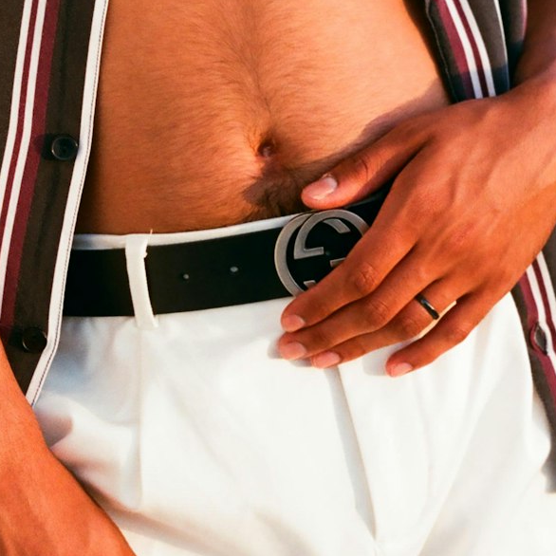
- Estimate the camera's range to pixel (368, 358).
- Along the camera's viewing axis, pixel (368, 358) is 112.7 centimetres out.
- the depth at the belt loop?
- The belt loop is at a depth of 110.3 centimetres.
- How far off is the black leather belt from whoever took this picture?
- Measured from the camera, the black leather belt is 110.6 centimetres away.
